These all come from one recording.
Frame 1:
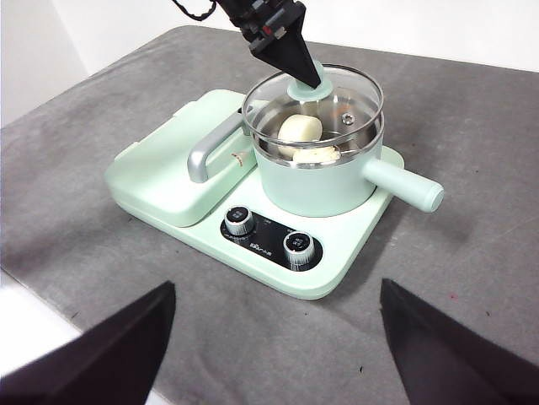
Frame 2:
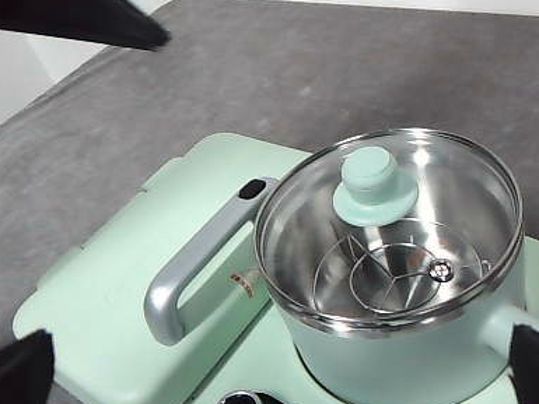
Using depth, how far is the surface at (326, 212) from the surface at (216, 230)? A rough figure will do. Approximately 80mm
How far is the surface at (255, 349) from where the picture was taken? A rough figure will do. Approximately 438mm
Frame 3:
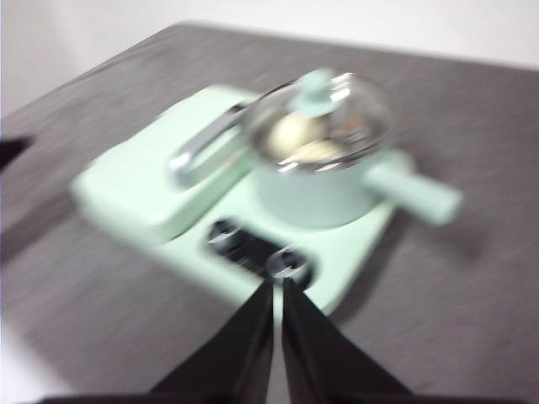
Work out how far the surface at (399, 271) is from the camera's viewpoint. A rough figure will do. Approximately 419mm
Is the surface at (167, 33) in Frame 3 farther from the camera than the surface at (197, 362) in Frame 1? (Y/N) Y
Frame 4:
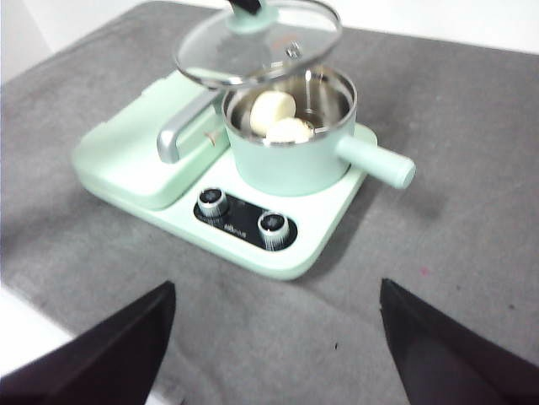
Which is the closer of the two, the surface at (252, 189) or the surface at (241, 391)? The surface at (241, 391)
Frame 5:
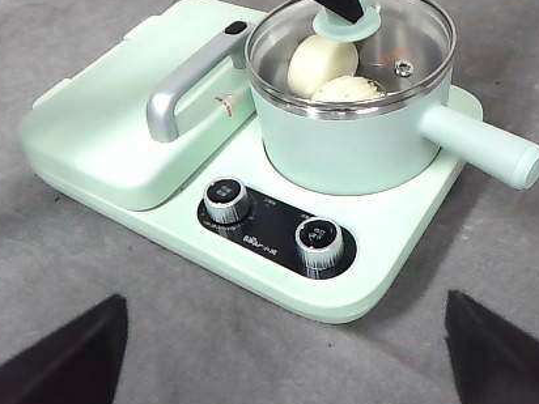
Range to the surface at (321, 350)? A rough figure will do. Approximately 433mm
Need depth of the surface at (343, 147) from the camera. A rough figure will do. Approximately 417mm
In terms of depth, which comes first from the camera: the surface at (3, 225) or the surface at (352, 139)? The surface at (352, 139)
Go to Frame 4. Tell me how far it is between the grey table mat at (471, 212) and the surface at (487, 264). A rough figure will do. Approximately 76mm
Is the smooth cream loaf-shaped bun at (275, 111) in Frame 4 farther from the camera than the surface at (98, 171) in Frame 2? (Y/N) N
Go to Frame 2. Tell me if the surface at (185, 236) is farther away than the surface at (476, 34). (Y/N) N
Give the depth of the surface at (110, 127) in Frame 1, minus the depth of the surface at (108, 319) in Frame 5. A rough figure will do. 656mm
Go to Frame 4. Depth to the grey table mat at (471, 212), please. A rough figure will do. Approximately 479mm
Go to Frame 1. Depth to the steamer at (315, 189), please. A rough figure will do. Approximately 423mm
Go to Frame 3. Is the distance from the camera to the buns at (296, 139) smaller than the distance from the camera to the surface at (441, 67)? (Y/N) Y
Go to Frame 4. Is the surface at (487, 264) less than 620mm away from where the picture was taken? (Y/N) Y
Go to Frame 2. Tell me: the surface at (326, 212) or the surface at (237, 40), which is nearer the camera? The surface at (326, 212)
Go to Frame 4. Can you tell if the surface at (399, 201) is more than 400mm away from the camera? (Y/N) Y
